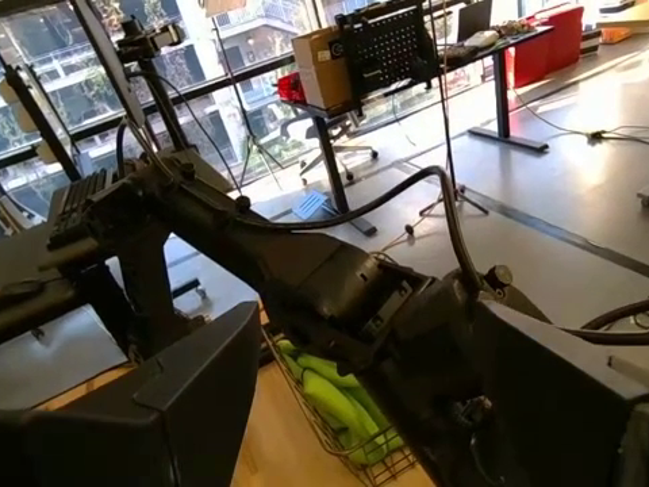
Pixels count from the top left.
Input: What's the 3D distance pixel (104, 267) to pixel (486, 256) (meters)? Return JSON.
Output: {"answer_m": 1.81}
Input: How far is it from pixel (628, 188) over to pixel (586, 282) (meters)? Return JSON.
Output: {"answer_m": 0.85}
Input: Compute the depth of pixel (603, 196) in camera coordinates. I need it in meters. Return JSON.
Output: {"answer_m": 2.37}
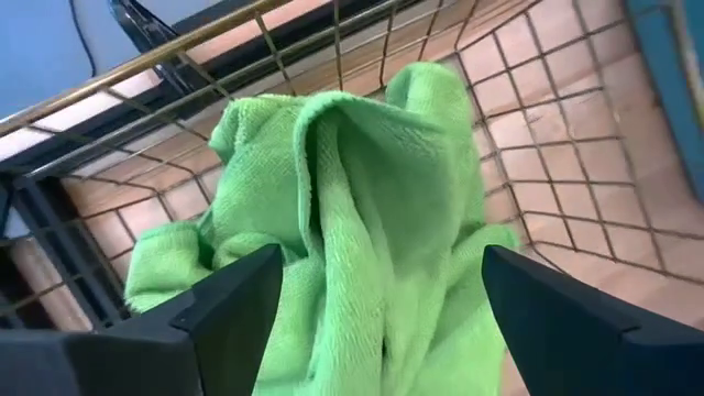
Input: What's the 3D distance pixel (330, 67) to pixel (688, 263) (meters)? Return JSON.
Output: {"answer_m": 0.32}
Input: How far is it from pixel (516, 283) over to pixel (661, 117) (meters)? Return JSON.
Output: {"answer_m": 0.27}
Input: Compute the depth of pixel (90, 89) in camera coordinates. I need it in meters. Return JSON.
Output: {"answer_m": 0.12}
